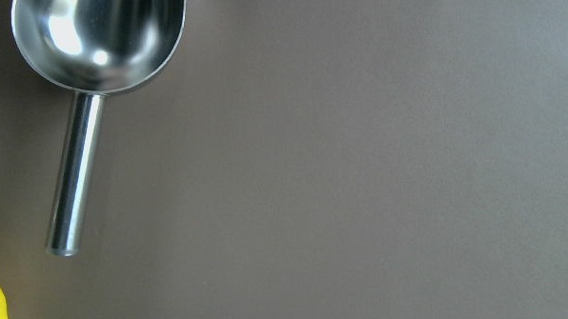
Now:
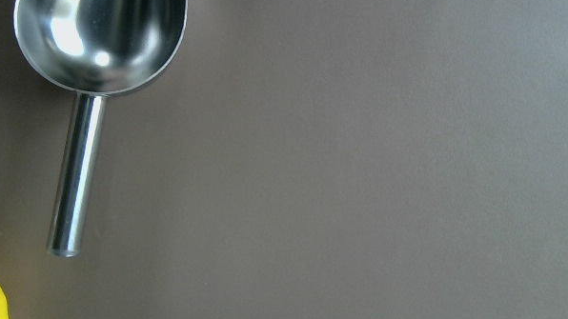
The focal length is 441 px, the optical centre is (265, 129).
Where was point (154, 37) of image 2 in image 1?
[153, 36]
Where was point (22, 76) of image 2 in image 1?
[20, 75]
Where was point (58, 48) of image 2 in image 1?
[56, 46]
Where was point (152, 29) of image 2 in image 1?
[151, 28]
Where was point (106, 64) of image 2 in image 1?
[104, 62]
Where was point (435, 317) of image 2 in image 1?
[435, 315]
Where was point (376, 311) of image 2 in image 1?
[376, 310]
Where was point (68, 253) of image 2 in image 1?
[67, 253]
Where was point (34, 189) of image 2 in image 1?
[33, 188]
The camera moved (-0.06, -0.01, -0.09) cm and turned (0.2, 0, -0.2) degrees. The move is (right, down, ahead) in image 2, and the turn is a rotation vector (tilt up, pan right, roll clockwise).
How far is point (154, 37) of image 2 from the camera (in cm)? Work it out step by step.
Same point in image 1: (153, 36)
Lens distortion: small
With the camera's turn undone = (153, 36) rotated by (-0.2, 0, 0.2) degrees = (153, 37)
Shift in x = 153 - 154 = -1 px, too small to triangulate
Estimated depth: about 28.2 cm
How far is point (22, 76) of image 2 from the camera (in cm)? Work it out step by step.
Same point in image 1: (20, 75)
Lens distortion: small
With the camera's turn undone = (20, 75) rotated by (-0.2, 0, 0.2) degrees = (20, 76)
Shift in x = 20 - 22 = -2 px, too small to triangulate
Estimated depth: about 29.9 cm
